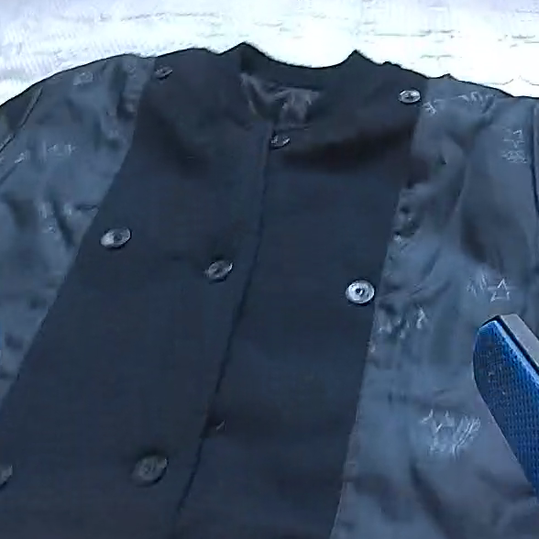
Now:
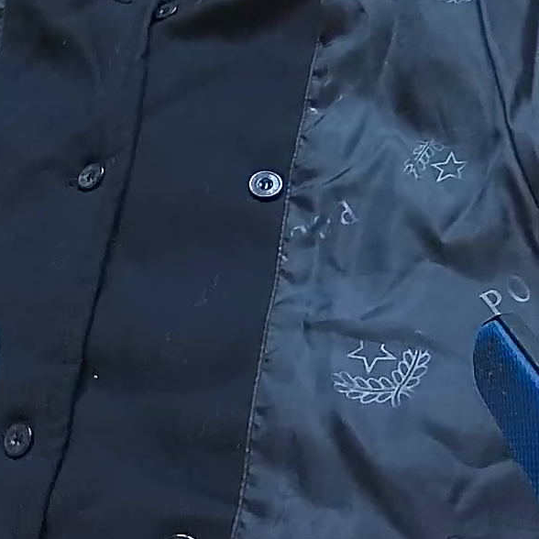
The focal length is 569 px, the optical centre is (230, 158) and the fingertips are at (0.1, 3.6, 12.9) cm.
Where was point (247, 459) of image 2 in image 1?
[342, 491]
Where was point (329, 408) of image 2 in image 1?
[406, 456]
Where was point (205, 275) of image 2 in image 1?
[312, 356]
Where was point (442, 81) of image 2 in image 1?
[499, 225]
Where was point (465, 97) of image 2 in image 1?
[516, 238]
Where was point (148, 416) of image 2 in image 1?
[263, 457]
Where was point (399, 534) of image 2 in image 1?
out of view
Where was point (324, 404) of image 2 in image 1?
[403, 454]
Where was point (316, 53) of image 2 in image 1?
[402, 194]
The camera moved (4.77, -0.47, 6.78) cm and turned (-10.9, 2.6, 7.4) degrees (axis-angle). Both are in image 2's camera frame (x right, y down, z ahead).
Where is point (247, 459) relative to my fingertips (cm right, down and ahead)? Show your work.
Match in image 1: (342, 491)
Lens distortion: too large to triangulate
Depth ≈ 16.6 cm
Right of the camera ≈ 0.6 cm
Down from the camera ≈ 9.8 cm
From the fingertips = (right, down, depth) - fingertips = (0.6, 9.8, 16.6) - (0.1, 3.6, 12.9) = (0.5, 6.2, 3.7) cm
Is that point where the fingertips would close? no
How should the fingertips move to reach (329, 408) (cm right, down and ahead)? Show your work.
Match in image 1: (406, 456)
Lens distortion: too large to triangulate
Depth ≈ 17.0 cm
Right of the camera ≈ 3.2 cm
Down from the camera ≈ 8.1 cm
From the fingertips = (right, down, depth) - fingertips = (3.2, 8.1, 17.0) - (0.1, 3.6, 12.9) = (3.1, 4.5, 4.1) cm
Is that point where the fingertips would close? no
